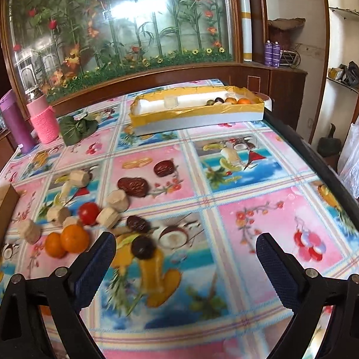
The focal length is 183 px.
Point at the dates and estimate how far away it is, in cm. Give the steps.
Location: (133, 186)
Edges: (133, 177), (133, 197)
Size in pixels = 197 − 177 = 20 px
Real size ≈ 2.6 cm
Distance from the camera = focal length × real size ÷ size in pixels = 183 × 2.6 ÷ 20 = 23.8 cm
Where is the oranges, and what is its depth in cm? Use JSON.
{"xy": [68, 241], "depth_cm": 16.8}
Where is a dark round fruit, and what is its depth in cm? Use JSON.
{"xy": [143, 247], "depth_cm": 17.2}
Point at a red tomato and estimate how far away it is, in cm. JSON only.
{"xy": [88, 213], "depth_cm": 20.0}
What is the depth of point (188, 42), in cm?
107.4
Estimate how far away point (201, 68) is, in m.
1.126
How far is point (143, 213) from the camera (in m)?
0.223
